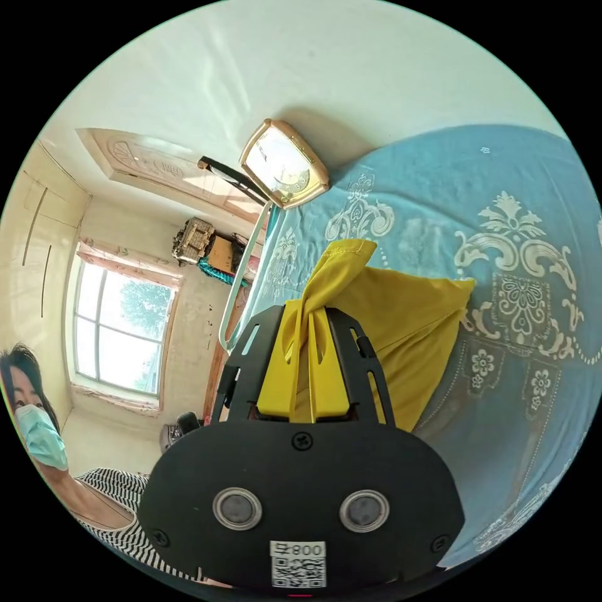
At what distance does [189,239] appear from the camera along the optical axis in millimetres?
1975

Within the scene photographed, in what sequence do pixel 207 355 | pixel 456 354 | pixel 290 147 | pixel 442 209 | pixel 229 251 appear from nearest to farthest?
pixel 456 354
pixel 442 209
pixel 290 147
pixel 229 251
pixel 207 355

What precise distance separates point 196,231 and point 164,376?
3095 millimetres

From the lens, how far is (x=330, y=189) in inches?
26.29

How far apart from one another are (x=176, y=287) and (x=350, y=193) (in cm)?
329.3

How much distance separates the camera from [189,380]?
10.549ft

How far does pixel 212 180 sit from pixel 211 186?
16.4 cm

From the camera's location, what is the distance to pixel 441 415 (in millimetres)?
218

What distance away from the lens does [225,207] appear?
1.792 m

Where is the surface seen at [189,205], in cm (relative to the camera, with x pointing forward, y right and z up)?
(166.0, -139.3, 121.5)

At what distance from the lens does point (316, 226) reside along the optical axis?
26.97 inches

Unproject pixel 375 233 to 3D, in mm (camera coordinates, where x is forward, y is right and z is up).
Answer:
(446, 201, 202)

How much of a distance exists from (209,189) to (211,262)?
45.78 inches

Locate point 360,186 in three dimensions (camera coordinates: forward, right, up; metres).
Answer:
(0.525, 0.201, 0.425)

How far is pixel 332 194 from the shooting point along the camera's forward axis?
0.649 m

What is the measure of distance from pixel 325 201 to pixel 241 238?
2.074 metres

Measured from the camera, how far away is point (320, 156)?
0.622 m

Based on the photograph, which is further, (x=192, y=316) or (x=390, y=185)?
(x=192, y=316)

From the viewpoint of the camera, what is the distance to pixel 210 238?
2.249 metres

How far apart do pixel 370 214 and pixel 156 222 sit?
139.01 inches

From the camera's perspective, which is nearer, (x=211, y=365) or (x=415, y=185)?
(x=415, y=185)

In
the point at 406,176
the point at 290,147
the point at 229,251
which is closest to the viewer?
the point at 406,176
